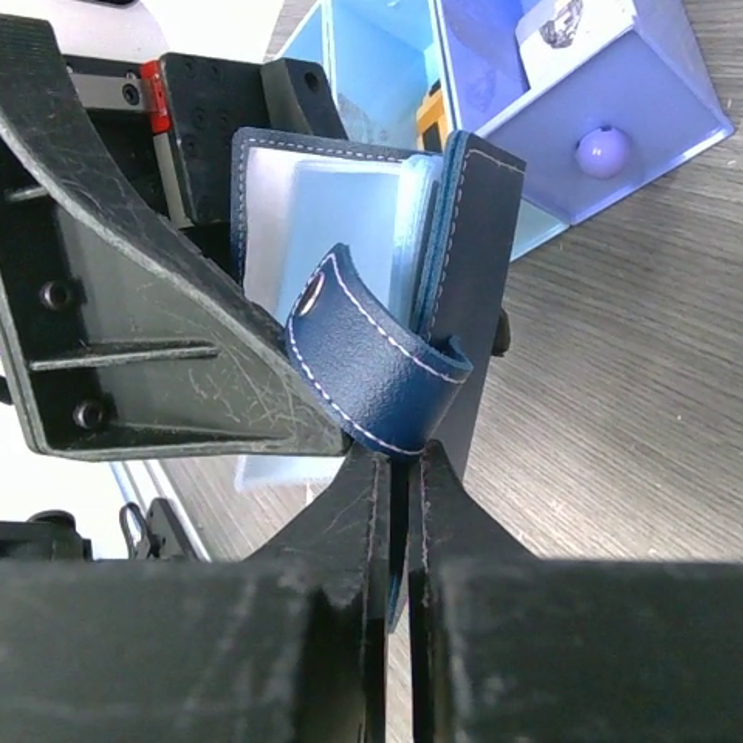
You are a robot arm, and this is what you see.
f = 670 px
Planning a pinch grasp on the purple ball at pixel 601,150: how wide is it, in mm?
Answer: 19 mm.
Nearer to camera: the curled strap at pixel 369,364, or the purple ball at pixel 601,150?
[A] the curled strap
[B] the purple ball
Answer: A
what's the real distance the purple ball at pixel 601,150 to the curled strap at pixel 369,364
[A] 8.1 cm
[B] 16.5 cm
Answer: B
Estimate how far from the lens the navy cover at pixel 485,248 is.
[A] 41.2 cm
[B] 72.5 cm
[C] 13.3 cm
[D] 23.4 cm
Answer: C
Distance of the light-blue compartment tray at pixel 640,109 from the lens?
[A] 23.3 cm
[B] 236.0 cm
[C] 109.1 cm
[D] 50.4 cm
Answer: A
